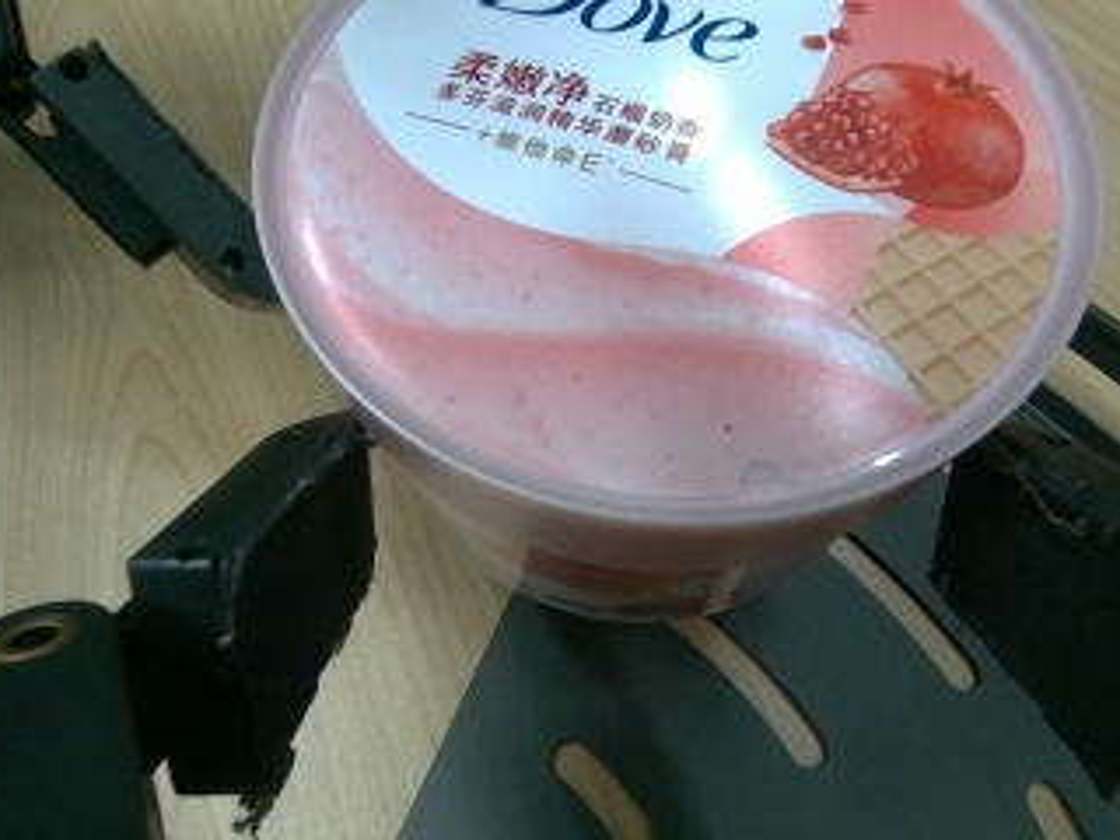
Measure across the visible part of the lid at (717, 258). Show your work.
Physical span ~ 7.9 cm
Edge pixels: (271, 258), (1097, 258)
Span in the image = 1097 - 271 = 826 px
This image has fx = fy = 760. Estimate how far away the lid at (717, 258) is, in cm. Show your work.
Distance from the camera = focal length * physical span / span in the image = 760 * 7.9 / 826 = 7.3 cm
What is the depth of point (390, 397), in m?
0.066
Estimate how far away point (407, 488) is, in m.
0.191
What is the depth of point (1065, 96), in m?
0.078
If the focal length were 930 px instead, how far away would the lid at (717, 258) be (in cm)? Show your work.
Distance from the camera = focal length * physical span / span in the image = 930 * 7.9 / 826 = 8.9 cm
